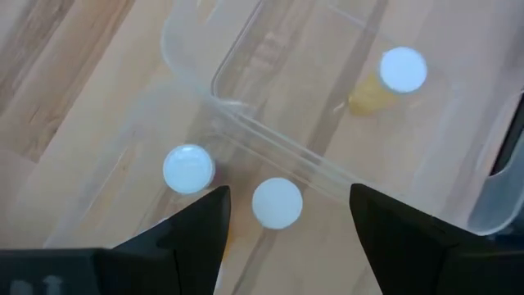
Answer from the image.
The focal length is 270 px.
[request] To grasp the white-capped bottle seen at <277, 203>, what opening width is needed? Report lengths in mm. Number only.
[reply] 27
